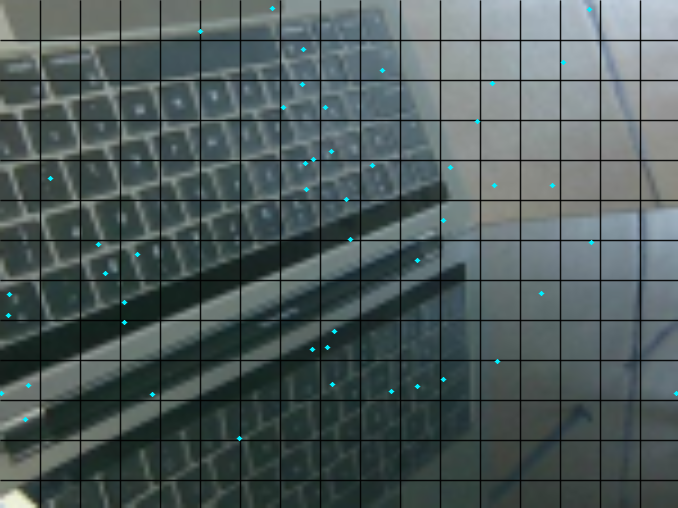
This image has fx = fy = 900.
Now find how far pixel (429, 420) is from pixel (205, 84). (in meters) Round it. 0.21 m
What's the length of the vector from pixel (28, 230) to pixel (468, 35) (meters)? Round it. 0.31 m
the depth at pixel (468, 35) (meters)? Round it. 0.52 m
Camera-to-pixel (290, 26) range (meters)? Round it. 0.41 m
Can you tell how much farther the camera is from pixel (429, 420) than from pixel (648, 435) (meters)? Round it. 0.03 m
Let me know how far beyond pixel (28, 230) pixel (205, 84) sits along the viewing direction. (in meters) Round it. 0.06 m
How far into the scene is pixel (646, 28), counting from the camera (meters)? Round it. 0.70 m
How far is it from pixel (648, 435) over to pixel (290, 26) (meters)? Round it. 0.29 m
